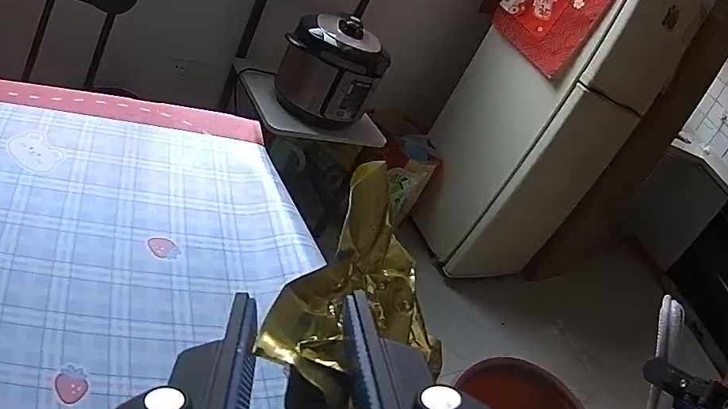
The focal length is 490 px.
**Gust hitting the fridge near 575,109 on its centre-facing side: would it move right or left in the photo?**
right

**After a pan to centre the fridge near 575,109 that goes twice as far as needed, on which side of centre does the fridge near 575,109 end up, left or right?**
left

